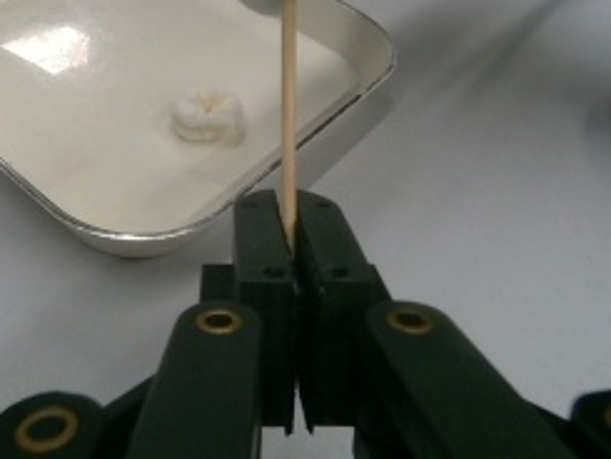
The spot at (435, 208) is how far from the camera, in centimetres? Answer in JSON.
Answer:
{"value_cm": 18.8}
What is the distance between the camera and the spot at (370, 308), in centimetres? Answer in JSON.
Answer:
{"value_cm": 7.4}
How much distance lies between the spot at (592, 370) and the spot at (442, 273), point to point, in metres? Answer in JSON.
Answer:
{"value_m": 0.046}
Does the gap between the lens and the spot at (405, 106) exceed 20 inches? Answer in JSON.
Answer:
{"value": false}
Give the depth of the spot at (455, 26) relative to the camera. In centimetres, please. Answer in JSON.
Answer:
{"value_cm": 27.0}
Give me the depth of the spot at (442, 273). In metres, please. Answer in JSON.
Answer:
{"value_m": 0.171}
